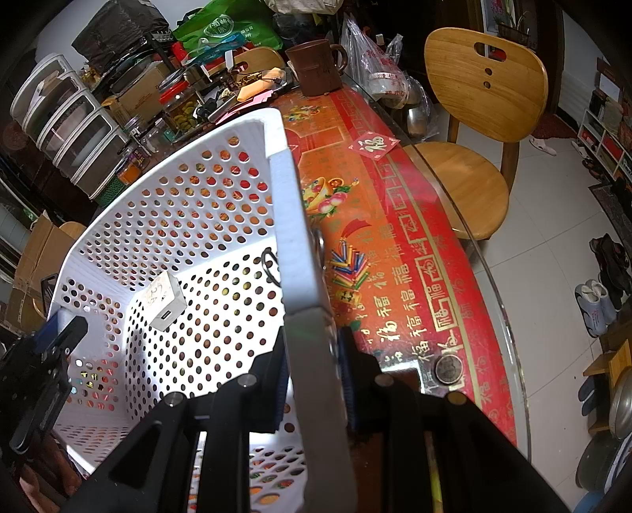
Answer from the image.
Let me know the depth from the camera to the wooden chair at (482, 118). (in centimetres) 52.0
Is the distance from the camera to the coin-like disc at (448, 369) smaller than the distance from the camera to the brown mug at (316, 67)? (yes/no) Yes.
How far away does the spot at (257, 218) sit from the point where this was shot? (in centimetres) 20.8
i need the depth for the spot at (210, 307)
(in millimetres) 210
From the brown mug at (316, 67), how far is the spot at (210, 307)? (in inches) 18.4
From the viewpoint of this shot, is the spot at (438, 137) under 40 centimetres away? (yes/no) No.
